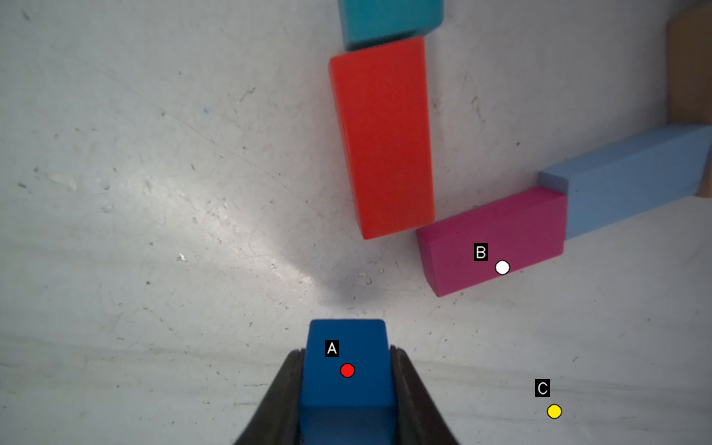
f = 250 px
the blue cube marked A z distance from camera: 0.08 m
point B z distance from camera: 0.11 m
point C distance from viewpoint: 0.19 m
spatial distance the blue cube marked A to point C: 0.21 m
